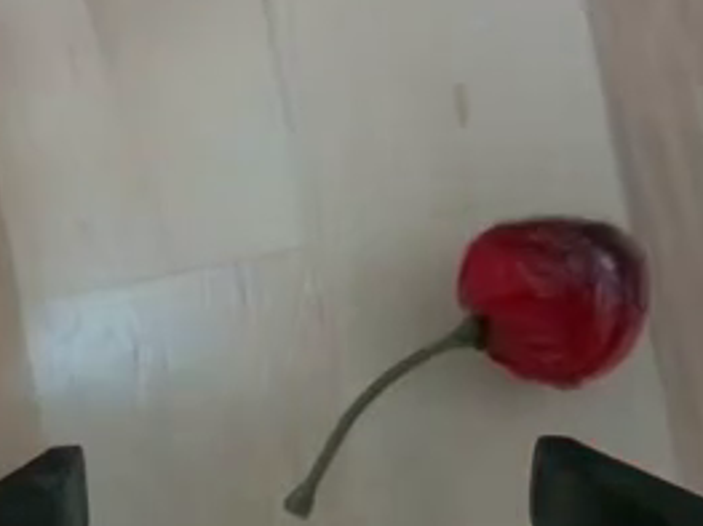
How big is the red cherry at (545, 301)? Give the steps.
Physical size ≈ 2.4 cm
Endpoints: (461, 301), (648, 301)
Apparent size = 648 − 461 = 187 px
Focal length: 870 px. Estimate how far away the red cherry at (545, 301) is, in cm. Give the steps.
Distance = focal length × physical size ÷ apparent size = 870 × 2.4 ÷ 187 = 11.2 cm
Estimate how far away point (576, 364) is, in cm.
11.4
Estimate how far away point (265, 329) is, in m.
0.131
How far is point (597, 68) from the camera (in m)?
0.126
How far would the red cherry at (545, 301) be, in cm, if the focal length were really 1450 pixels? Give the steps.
Distance = focal length × physical size ÷ apparent size = 1450 × 2.4 ÷ 187 = 18.6 cm
